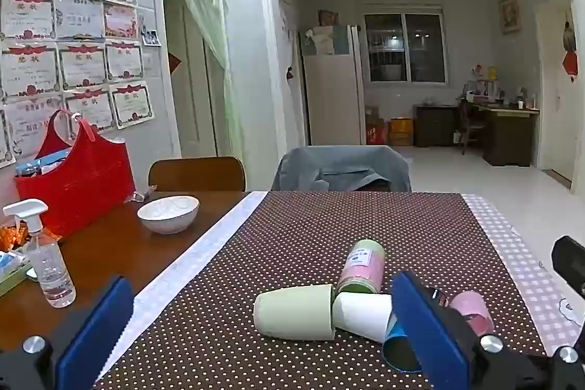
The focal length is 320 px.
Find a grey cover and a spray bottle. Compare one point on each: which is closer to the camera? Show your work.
Grey cover: at (311, 168), depth ≈ 119.4 cm
Spray bottle: at (42, 250), depth ≈ 48.5 cm
Comparison: 48.5 < 119.4
Closer: spray bottle
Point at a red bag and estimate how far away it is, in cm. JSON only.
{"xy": [94, 179], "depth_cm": 93.8}
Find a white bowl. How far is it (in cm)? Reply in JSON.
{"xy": [172, 219], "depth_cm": 76.2}
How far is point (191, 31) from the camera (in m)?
2.32
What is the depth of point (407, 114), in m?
4.64
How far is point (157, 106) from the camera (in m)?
1.60
